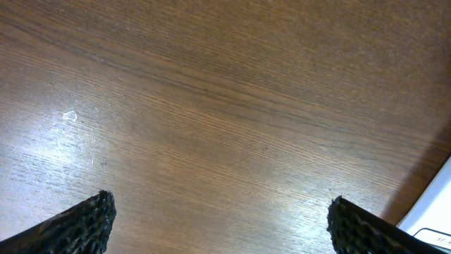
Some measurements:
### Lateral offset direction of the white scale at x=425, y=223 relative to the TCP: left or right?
Right

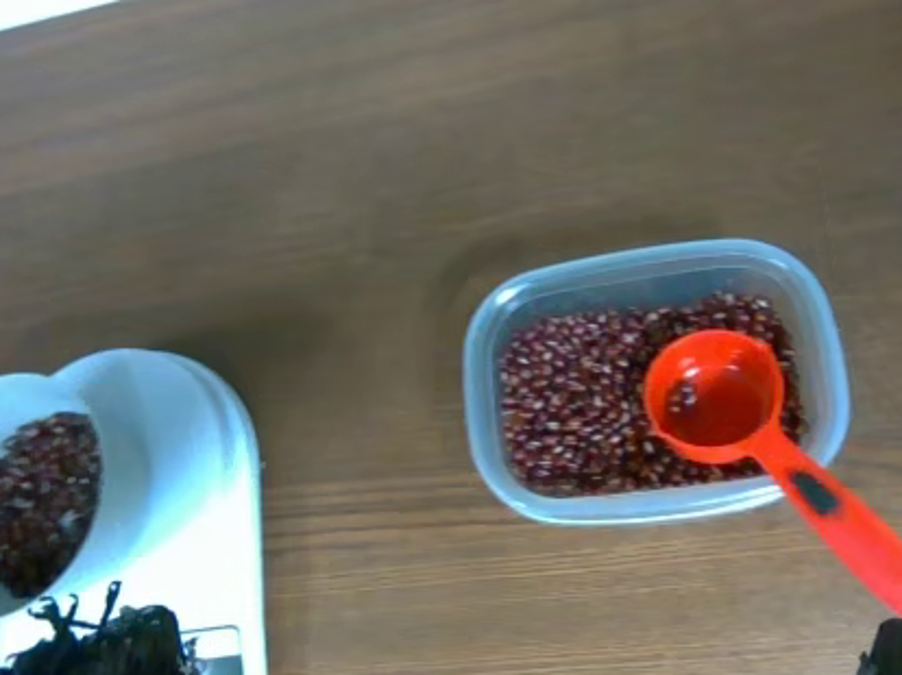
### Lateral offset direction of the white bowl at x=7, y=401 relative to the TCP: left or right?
Left

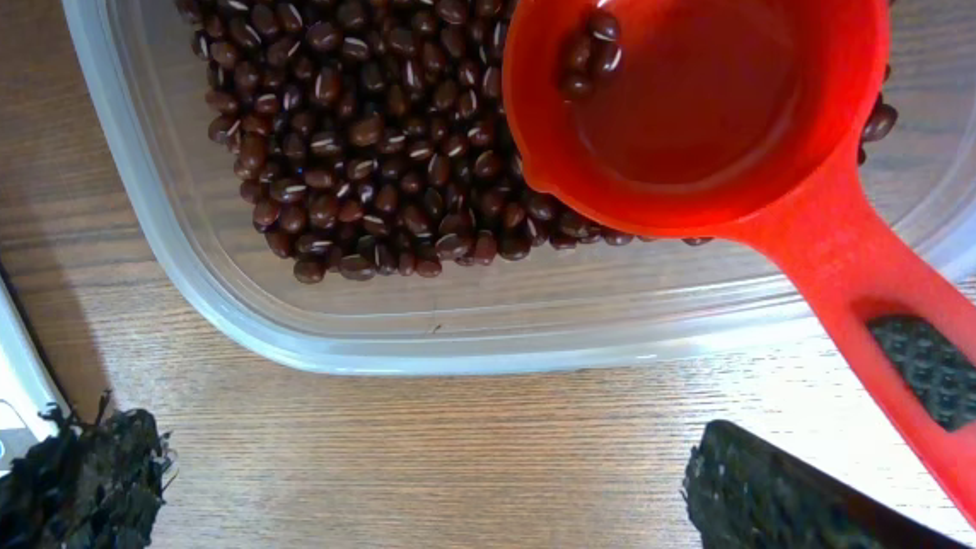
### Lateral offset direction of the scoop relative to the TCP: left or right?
Right

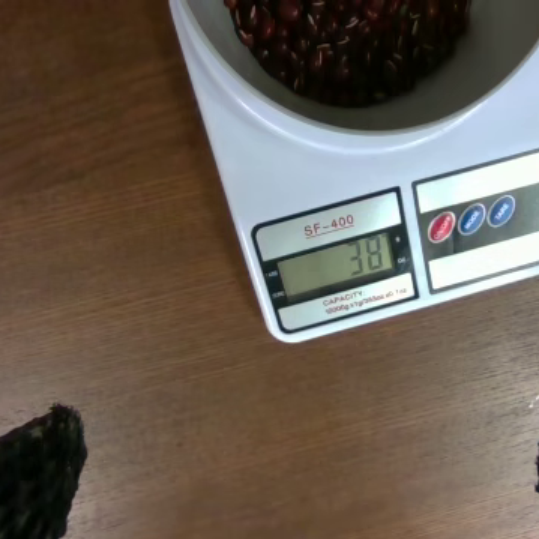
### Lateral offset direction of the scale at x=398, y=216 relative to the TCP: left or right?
Right

